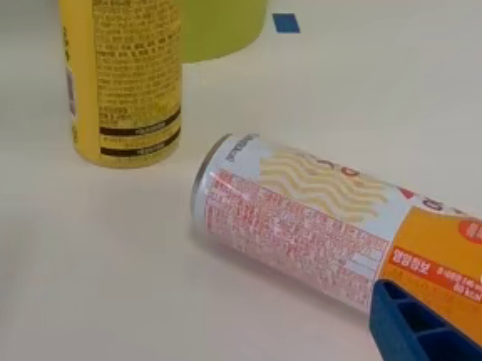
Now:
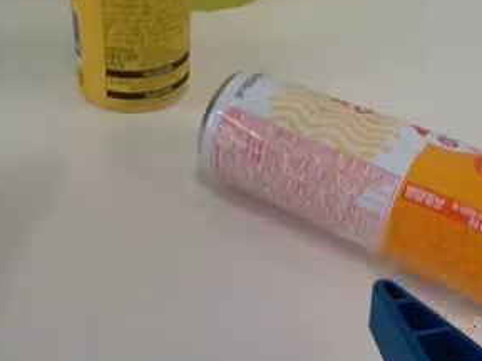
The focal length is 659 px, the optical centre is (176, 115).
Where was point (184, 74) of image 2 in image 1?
[177, 130]
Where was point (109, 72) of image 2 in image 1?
[103, 130]
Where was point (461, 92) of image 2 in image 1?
[446, 143]
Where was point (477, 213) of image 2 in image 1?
[462, 277]
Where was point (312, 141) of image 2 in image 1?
[301, 205]
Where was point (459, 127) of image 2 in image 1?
[445, 179]
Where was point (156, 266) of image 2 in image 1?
[151, 329]
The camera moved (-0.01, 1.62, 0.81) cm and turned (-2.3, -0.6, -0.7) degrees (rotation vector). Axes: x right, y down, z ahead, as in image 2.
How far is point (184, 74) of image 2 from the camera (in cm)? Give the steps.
Match in image 1: (177, 130)
Lens distortion: small
With the camera's turn undone = (177, 130) rotated by (2.3, 0.6, 0.7) degrees = (184, 104)
Parallax in y = 104 - 74 = 30 px
Pixels from centre = 104 - 115 = -11 px
Depth = (focal length * move down - pixels from centre * move ahead) / parallax = (659 * 1.62 - (-11) * 0.81) / 30 = (1067.58 - (-8.91)) / 30 = 1076.49 / 30 = 35.9 cm
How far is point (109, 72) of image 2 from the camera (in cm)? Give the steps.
Match in image 1: (103, 130)
Lens distortion: small
With the camera's turn undone = (103, 130) rotated by (2.3, 0.6, 0.7) degrees = (110, 103)
Parallax in y = 103 - 72 = 31 px
Pixels from centre = 103 - 115 = -12 px
Depth = (focal length * move down - pixels from centre * move ahead) / parallax = (659 * 1.62 - (-12) * 0.81) / 31 = (1067.58 - (-9.72)) / 31 = 1077.3 / 31 = 34.8 cm
